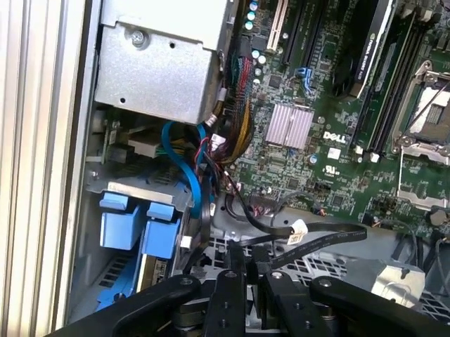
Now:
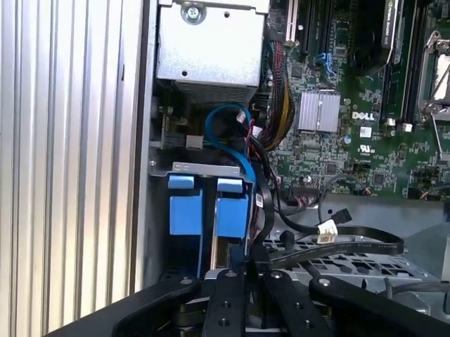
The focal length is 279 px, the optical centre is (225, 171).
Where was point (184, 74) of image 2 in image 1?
[122, 100]
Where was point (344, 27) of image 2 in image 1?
[333, 41]
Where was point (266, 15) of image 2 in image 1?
[213, 51]
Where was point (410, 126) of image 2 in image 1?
[377, 156]
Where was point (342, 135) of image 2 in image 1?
[310, 153]
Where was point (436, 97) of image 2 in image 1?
[411, 130]
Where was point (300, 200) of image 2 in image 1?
[256, 209]
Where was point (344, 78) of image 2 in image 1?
[323, 95]
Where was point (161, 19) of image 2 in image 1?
[102, 39]
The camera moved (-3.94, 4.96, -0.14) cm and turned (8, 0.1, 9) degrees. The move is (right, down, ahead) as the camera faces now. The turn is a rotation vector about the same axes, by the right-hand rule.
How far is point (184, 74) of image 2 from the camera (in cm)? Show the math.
Same point in image 1: (122, 100)
Lens distortion: small
Corrected for the turn = (122, 100) rotated by (-8, -0.1, -9) degrees = (117, 157)
Disparity in y = 157 - 74 = 83 px
Pixels from centre = 157 - 171 = -14 px
Depth = (focal length * move down - pixels from centre * move ahead) / disparity = (279 * 4.96 - (-14) * (-0.14)) / 83 = (1383.84 - 1.96) / 83 = 1381.88 / 83 = 16.6 cm
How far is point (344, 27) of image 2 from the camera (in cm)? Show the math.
Same point in image 1: (333, 41)
Lens distortion: small
Corrected for the turn = (333, 41) rotated by (-8, -0.1, -9) degrees = (309, 72)
Disparity in y = 72 - 27 = 45 px
Pixels from centre = 72 - 171 = -99 px
Depth = (focal length * move down - pixels from centre * move ahead) / disparity = (279 * 4.96 - (-99) * (-0.14)) / 45 = (1383.84 - 13.86) / 45 = 1369.98 / 45 = 30.4 cm
